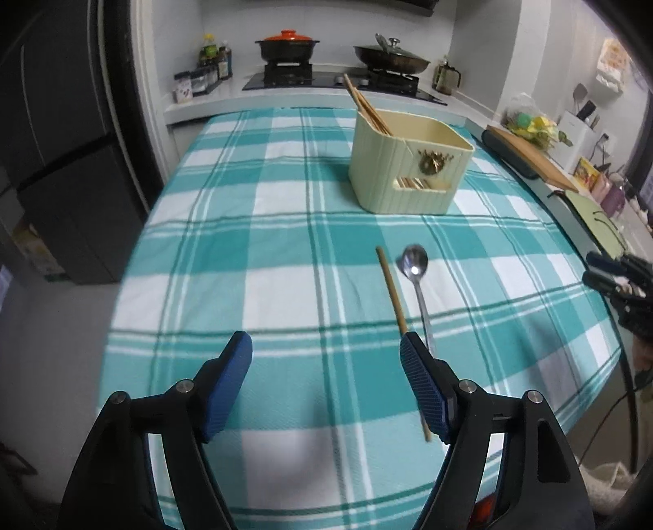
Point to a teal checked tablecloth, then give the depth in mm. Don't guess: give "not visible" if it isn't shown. 244,244, 305 mm
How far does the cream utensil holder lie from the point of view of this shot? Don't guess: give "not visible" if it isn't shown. 310 mm
